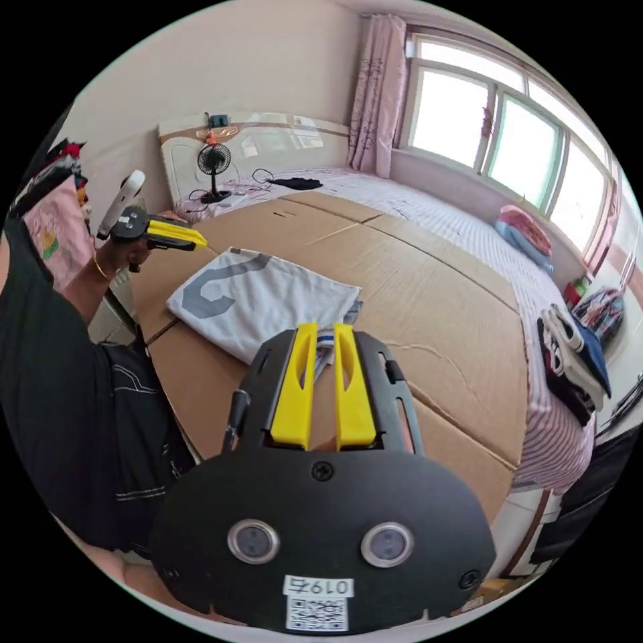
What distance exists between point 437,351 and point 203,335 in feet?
1.516

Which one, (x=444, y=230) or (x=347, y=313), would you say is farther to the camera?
(x=444, y=230)

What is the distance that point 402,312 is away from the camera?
0.404 metres

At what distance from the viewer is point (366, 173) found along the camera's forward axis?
196.2 cm

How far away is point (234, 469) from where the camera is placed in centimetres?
4.2

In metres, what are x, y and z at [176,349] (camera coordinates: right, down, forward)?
(-0.289, 0.046, 0.306)

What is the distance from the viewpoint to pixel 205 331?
0.315m

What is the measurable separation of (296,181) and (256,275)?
4.473 feet

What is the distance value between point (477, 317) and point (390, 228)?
53.2cm

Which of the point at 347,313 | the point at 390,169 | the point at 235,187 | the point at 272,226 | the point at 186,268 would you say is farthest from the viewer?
the point at 390,169

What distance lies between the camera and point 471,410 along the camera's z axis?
0.264 m

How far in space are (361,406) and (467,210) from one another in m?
2.863

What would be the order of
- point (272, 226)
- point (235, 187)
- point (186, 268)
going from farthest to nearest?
point (235, 187) > point (272, 226) > point (186, 268)

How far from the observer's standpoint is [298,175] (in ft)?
4.753

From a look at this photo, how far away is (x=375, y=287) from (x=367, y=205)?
0.913 m

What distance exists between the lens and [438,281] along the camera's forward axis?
19.88 inches

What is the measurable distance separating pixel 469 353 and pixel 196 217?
1.299 metres

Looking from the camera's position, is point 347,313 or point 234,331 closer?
point 234,331

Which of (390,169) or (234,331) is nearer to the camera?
(234,331)

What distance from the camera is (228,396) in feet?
0.870

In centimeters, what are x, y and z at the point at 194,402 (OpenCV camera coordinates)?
(-20.9, 12.3, 25.2)

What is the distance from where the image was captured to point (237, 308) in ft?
1.140

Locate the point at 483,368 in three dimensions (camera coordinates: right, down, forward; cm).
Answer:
(36.1, 9.1, 32.2)
